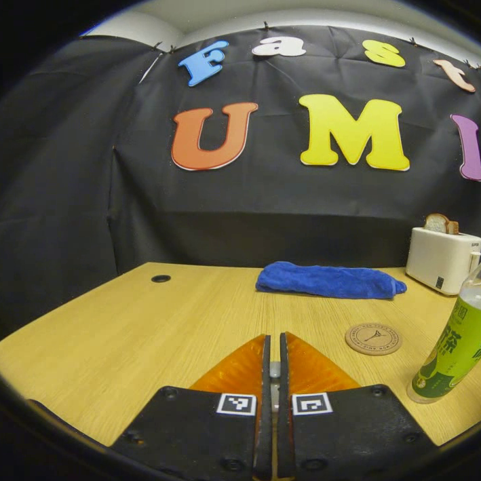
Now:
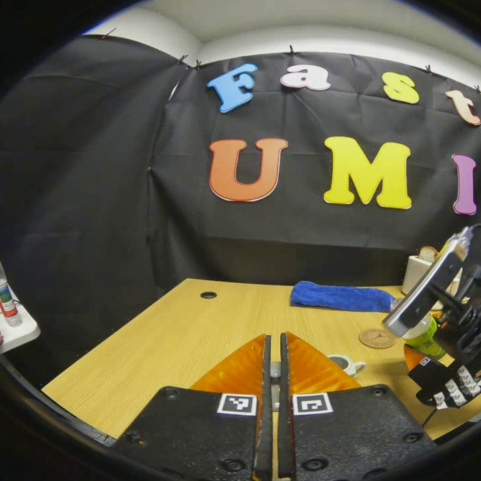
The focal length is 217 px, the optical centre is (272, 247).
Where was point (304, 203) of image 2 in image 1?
[277, 167]
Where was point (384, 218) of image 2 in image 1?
[377, 182]
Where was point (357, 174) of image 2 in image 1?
[340, 131]
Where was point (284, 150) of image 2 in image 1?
[254, 113]
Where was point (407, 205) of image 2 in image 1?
[404, 166]
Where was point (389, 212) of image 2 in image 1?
[383, 174]
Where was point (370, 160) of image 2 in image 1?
[355, 117]
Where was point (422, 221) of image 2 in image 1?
[425, 185]
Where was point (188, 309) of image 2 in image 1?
[135, 294]
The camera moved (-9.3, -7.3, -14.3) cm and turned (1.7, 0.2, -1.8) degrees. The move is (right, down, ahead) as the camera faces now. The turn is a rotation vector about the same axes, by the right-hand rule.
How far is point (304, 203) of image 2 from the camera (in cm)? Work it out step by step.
In image 1: (277, 167)
Lens distortion: too large to triangulate
Estimated depth ≈ 74.2 cm
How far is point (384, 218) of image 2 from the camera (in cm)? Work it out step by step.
In image 1: (377, 182)
Lens distortion: too large to triangulate
Estimated depth ≈ 69.7 cm
